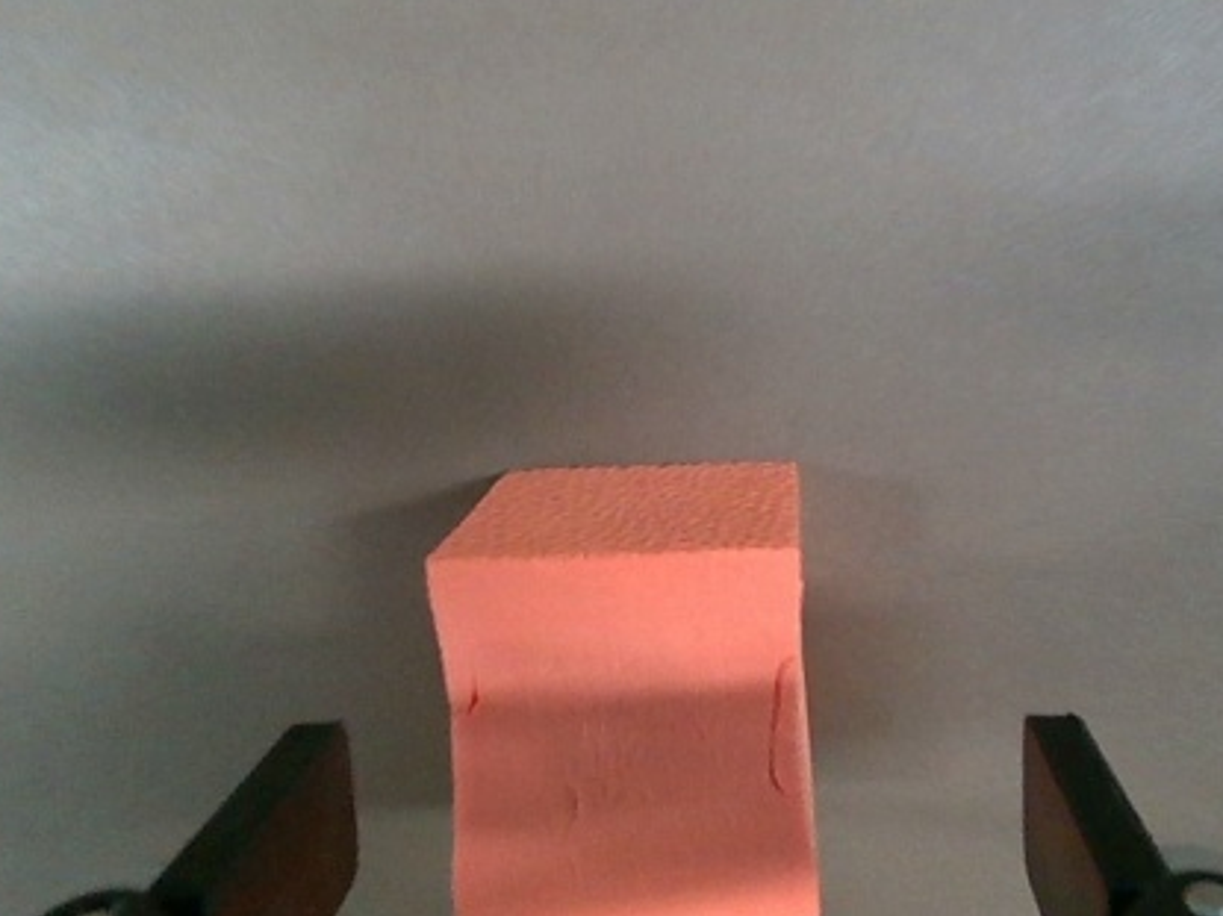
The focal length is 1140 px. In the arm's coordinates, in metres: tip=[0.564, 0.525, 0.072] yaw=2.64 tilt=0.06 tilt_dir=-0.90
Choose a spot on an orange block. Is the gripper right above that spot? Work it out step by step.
Orange block: at (632, 743)
Spot straight below the gripper: (701, 685)
Gap right in the picture ≈ -0.012 m
Gap up in the picture ≈ -0.010 m
Picture right, in the arm's axes = (cos(yaw), sin(yaw)) = (cos(2.64), sin(2.64)) = (-0.877, 0.481)
Picture up, in the arm's axes = (-sin(yaw), cos(yaw)) = (-0.481, -0.877)
Move = gap right × picture right + gap up × picture up = -0.012 × (-0.877, 0.481) + (-0.010) × (-0.481, -0.877) = (0.015, 0.003) m
New position = tip + move = (0.564, 0.525) + (0.015, 0.003) = (0.579, 0.528) m
Length of the move = √(0.015² + 0.003²) = 0.015 m
Lined up (within 0.02 m)? 0.015 < 0.02, so yes
